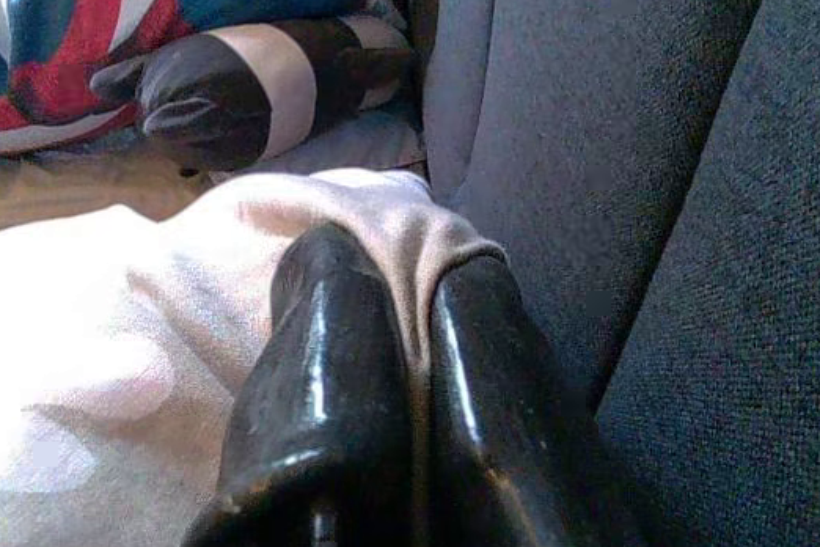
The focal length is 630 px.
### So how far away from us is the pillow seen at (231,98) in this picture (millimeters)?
That's 601mm.

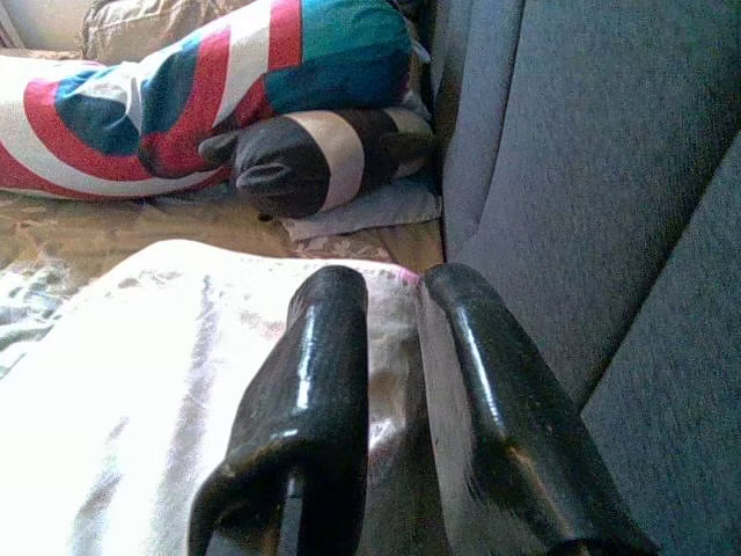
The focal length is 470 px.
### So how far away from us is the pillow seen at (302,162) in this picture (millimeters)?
That's 601mm.

